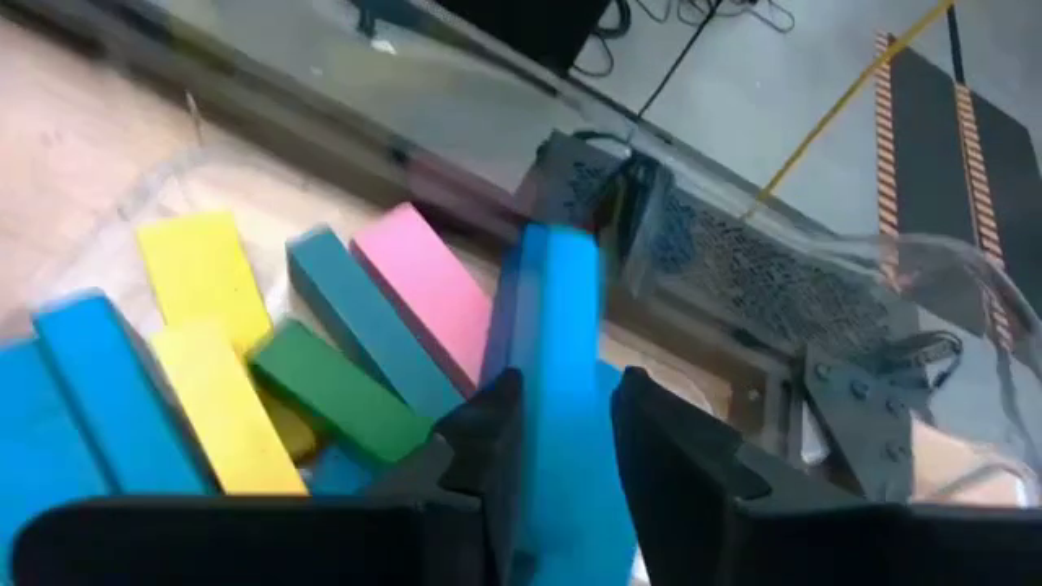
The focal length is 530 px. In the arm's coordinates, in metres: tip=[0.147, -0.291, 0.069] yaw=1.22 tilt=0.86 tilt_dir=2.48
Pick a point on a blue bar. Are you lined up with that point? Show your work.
Blue bar: at (560, 352)
Going straight down, the gripper lands at: (555, 398)
Offset right in the image: about 0.001 m
Offset up in the image: about 0.011 m
Image right, in the arm's axes = (cos(yaw), sin(yaw)) = (cos(1.22), sin(1.22)) = (0.344, 0.939)
Image up, in the arm's axes = (-sin(yaw), cos(yaw)) = (-0.939, 0.344)
Move = offset right * image right + offset up * image up = 0.001 * (0.344, 0.939) + 0.011 * (-0.939, 0.344) = (-0.010, 0.005) m
Target = tip + move = (0.147, -0.291) + (-0.010, 0.005) = (0.137, -0.286) m
Distance to move = sqrt((-0.010)^2 + 0.005^2) = 0.011 m
Lined up (within 0.02 m)? 0.011 < 0.02, so yes
